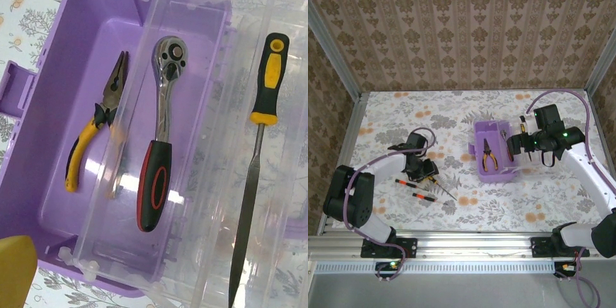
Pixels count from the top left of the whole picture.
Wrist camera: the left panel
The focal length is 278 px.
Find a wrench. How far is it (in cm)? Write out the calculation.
Location: (158, 163)
Edges: (151, 230), (172, 36)
Size in the image = √((172 - 151)² + (230 - 36)²) = 195 px
Actual size ≈ 14.7 cm
Depth = focal length · actual size / size in the image = 278 · 14.7 / 195 = 21.0 cm
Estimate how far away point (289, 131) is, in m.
0.285
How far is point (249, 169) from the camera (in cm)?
17.0
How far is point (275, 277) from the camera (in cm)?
26.3
